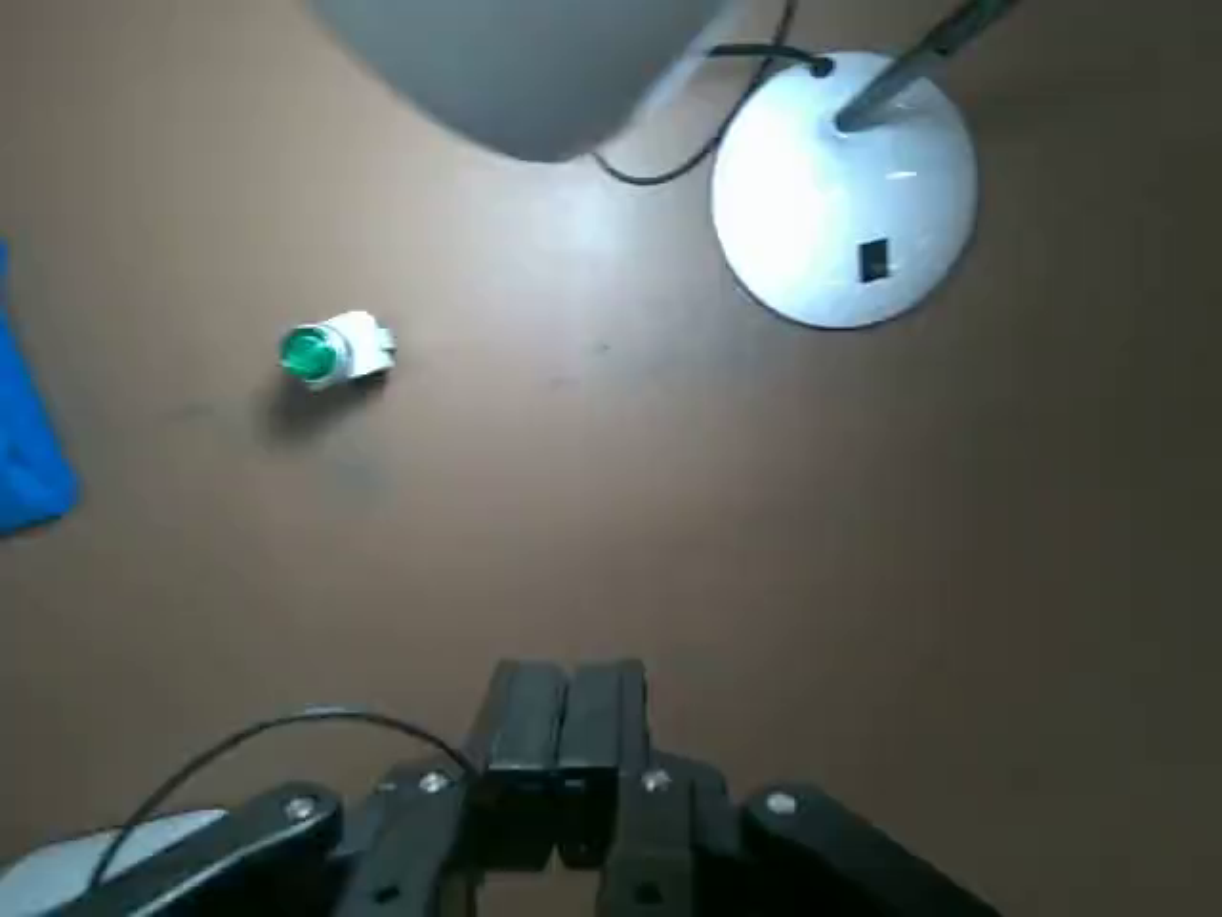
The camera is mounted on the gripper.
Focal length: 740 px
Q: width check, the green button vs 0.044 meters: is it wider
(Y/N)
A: N
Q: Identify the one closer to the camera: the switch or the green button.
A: green button
